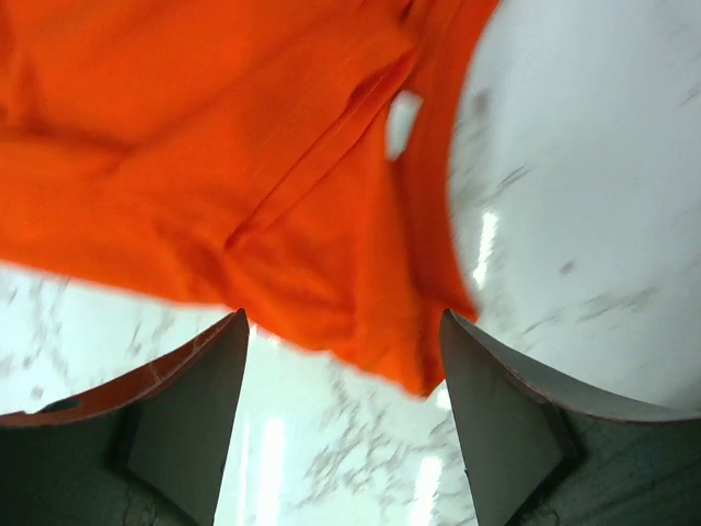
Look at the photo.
1. Along the gripper's pointing direction, how far is the fingertip plane from the orange cloth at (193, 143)?
12.6 centimeters.
2. quick check: the orange cloth left or right of the tool tip
Left.
